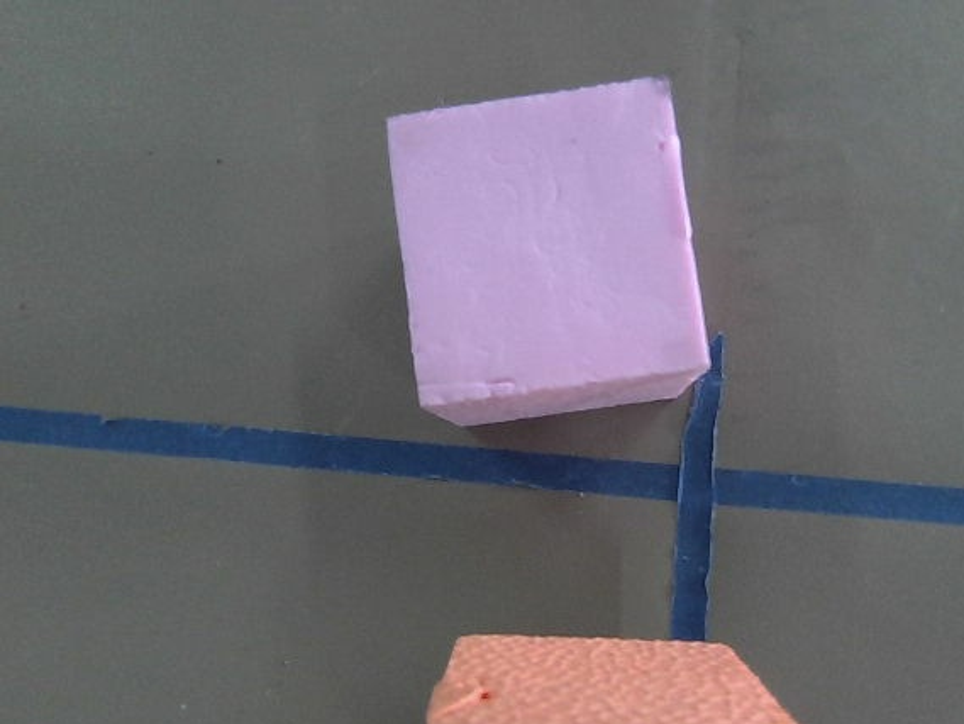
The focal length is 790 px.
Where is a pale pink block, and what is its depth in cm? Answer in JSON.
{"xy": [544, 216], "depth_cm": 16.3}
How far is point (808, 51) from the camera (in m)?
0.226
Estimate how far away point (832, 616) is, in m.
0.210
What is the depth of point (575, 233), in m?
0.162
